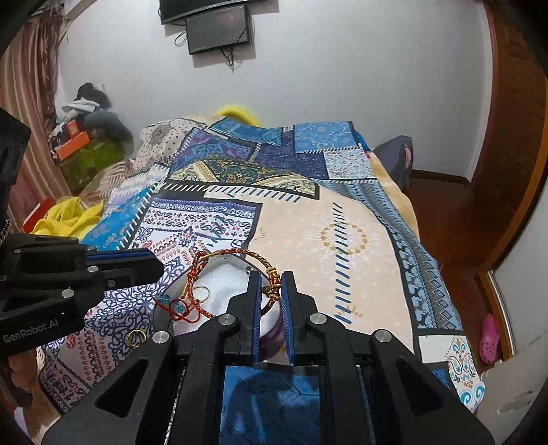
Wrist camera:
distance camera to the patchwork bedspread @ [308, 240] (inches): 9.1
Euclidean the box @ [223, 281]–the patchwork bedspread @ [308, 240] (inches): 4.1
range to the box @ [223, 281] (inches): 7.1
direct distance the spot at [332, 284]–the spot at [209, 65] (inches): 57.2
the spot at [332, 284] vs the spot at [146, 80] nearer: spot at [332, 284]
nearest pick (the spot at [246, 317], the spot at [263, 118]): spot at [246, 317]
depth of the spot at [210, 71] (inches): 42.2
